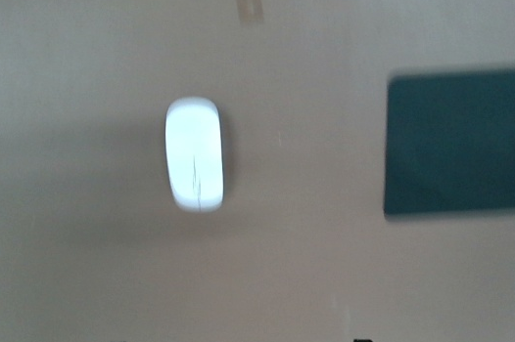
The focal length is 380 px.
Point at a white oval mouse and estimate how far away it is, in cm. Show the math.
Pixel: (192, 119)
Endpoints: (190, 97), (197, 210)
Size in the image = √((197 − 190)² + (210 − 97)²) = 113 px
Actual size ≈ 12.3 cm
Distance from the camera = focal length × actual size / size in the image = 380 × 12.3 / 113 = 41.4 cm
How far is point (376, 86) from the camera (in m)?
0.382
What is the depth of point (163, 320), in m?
0.484
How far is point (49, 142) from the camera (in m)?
0.403
